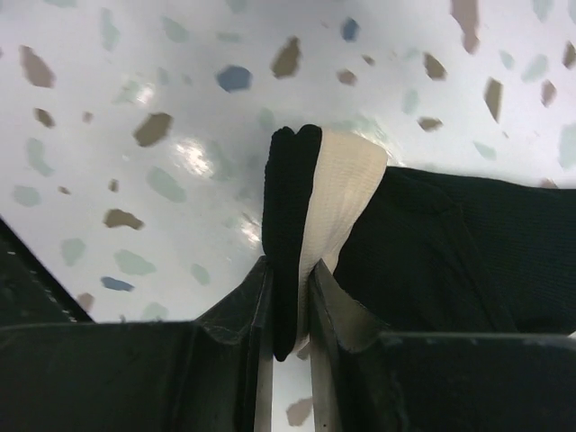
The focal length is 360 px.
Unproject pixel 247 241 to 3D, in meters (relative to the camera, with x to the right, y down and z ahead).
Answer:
(-0.023, 0.010, 0.175)

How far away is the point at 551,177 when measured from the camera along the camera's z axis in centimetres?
16.6

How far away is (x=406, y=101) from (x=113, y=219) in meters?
0.15

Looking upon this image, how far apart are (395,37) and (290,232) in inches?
4.13

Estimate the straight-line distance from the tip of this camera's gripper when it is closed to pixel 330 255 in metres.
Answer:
0.02

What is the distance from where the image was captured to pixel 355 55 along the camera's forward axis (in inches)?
6.32

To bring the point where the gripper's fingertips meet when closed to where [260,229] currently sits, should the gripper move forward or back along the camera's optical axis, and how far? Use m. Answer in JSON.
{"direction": "forward", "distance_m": 0.024}

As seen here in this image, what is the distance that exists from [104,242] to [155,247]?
0.03m

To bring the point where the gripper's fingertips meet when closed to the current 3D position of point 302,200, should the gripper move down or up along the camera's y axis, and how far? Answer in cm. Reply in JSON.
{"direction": "up", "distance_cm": 2.5}

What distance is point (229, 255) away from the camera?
176 millimetres

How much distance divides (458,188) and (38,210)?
20.5 centimetres

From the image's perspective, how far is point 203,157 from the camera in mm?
169

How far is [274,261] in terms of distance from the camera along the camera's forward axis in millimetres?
124

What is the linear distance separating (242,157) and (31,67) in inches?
4.24

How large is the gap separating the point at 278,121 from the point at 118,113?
7.7cm

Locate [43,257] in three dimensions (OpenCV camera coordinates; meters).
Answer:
(-0.129, 0.019, 0.179)

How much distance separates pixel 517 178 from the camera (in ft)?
0.55

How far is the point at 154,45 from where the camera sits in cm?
16.2

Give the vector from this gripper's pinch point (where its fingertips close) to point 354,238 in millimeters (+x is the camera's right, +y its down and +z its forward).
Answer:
(28, -10, 12)

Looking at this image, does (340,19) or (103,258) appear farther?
(103,258)

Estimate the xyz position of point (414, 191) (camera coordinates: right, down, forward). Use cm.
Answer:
(5.4, -1.4, 16.0)

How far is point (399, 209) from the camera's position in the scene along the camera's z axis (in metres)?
0.16

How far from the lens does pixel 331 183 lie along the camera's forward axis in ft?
0.44
